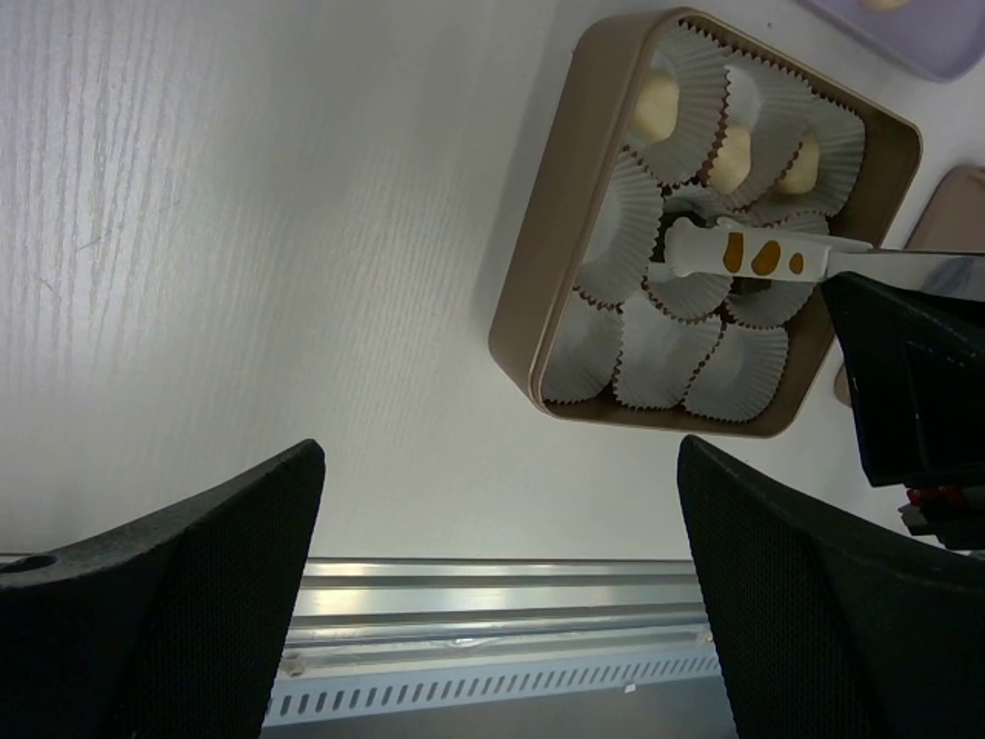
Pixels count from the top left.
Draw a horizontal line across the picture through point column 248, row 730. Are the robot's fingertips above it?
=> yes
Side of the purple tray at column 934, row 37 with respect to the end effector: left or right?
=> right
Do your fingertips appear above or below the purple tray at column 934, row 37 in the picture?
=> below
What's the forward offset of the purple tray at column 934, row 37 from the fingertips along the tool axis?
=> approximately 29.2 cm
